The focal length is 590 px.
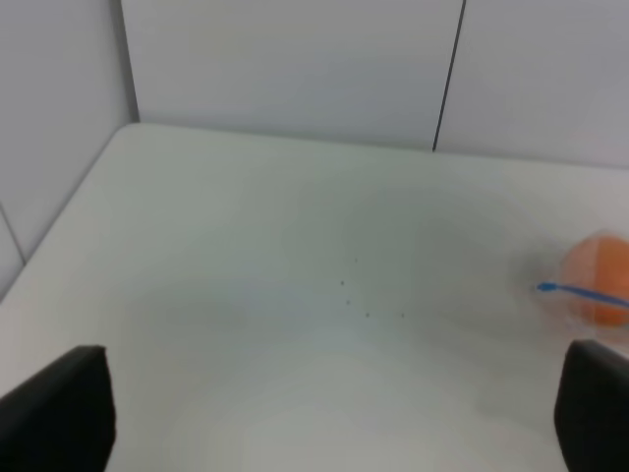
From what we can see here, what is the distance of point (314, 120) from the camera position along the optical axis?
0.742 metres

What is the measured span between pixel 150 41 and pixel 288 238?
293mm

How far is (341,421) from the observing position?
0.450m

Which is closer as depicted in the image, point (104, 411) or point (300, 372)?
point (104, 411)

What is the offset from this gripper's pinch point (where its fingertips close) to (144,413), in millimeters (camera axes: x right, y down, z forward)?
(-38, 4, -6)

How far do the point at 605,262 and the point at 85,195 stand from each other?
1.757 feet

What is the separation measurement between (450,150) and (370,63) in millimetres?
153

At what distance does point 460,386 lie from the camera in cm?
48.3

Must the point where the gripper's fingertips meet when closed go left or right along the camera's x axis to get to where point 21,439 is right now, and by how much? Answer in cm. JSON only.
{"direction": "left", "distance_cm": 4.6}

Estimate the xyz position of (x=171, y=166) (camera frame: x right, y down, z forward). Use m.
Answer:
(-0.177, -0.087, 0.713)

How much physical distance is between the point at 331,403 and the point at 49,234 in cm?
34.5

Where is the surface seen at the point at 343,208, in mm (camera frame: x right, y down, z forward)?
(26, -35, 666)

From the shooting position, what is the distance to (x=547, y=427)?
0.356 ft

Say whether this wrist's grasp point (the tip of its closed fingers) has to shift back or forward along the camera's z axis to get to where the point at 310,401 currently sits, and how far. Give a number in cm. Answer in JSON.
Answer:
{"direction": "forward", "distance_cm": 34.0}

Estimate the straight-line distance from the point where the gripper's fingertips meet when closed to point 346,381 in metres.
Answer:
0.368

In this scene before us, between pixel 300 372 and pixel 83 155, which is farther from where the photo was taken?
pixel 83 155

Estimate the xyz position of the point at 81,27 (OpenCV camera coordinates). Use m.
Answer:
(-0.251, -0.224, 0.633)

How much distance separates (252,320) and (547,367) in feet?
1.434

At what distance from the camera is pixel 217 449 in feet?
1.400

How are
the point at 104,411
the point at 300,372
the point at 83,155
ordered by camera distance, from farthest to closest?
the point at 83,155, the point at 300,372, the point at 104,411

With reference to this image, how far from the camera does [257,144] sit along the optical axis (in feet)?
2.511

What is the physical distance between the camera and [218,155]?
737mm

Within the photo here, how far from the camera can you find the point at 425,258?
60.9cm

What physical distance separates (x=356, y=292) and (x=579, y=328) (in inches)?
7.92

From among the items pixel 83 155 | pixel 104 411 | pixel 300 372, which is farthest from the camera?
pixel 83 155

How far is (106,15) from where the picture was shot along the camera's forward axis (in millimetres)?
692

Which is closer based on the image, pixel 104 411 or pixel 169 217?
pixel 104 411
